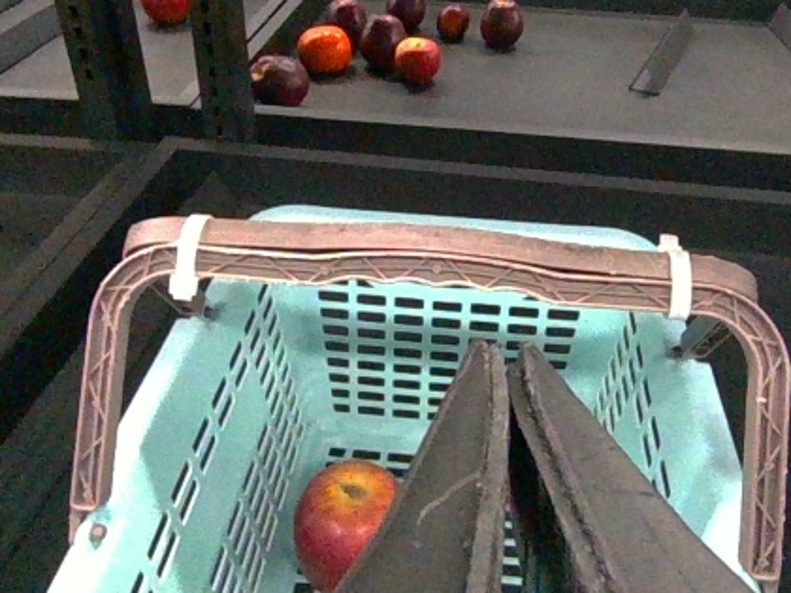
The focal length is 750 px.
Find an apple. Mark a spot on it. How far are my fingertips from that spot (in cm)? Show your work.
Where the fingertips would meet: pixel (498, 362), depth ≈ 10.2 cm
Apple: pixel (343, 507), depth ≈ 46.4 cm
Forward = object depth − fingertip depth = 46.4 − 10.2 = 36.2 cm
Right of the fingertips ≈ -6.4 cm
Down from the fingertips ≈ 16.6 cm
Distance = √(forward² + right² + down²) = √(36.2² + (-6.4)² + 16.6²) = 40.3 cm
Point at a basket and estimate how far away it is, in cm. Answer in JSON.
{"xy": [306, 369], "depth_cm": 56.6}
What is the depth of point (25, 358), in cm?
60.3
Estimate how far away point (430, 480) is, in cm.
7.1
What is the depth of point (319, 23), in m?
1.42
